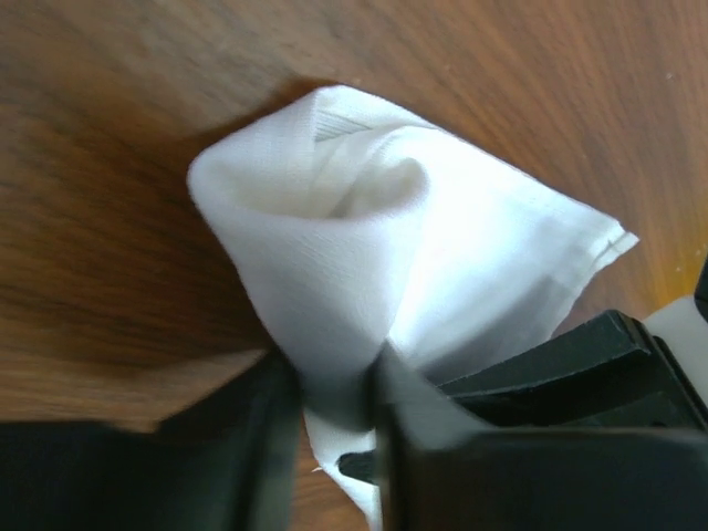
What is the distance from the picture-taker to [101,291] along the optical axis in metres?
0.108

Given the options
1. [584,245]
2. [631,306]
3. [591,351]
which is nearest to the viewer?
[591,351]

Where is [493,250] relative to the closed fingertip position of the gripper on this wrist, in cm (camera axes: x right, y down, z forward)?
(6.2, -3.2, 2.7)

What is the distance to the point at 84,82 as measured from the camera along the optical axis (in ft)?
0.277

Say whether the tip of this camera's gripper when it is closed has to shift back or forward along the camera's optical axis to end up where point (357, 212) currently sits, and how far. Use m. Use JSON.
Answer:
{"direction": "back", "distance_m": 0.033}

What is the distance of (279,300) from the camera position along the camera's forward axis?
0.344ft

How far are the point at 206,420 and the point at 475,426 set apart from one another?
0.045 m

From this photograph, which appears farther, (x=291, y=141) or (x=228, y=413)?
(x=291, y=141)

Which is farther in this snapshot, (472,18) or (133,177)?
(472,18)

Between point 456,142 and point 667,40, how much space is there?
0.349ft

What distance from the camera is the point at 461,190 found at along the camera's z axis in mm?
148

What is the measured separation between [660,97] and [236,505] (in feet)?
0.717

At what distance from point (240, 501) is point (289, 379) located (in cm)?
4.4

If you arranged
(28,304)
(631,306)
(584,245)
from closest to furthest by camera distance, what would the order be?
(28,304) < (584,245) < (631,306)

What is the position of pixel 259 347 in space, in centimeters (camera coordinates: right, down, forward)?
(-3.4, 2.7, 14.5)

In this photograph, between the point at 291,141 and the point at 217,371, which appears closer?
the point at 291,141

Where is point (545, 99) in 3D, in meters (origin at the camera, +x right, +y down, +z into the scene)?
(0.064, -0.059, 0.149)

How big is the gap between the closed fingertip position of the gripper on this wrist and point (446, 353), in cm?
6.9

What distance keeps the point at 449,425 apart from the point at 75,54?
97 mm

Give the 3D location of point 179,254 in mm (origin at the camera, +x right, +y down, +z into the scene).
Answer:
(-48, -4, 114)

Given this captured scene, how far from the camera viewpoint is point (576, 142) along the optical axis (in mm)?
170

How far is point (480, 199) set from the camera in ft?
0.510

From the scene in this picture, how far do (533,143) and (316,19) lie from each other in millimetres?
95

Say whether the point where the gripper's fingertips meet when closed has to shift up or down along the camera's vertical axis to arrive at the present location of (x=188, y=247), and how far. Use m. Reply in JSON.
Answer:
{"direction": "up", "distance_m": 0.030}

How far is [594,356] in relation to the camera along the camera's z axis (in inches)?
6.45

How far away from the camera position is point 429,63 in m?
0.120

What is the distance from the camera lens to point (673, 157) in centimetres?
21.6
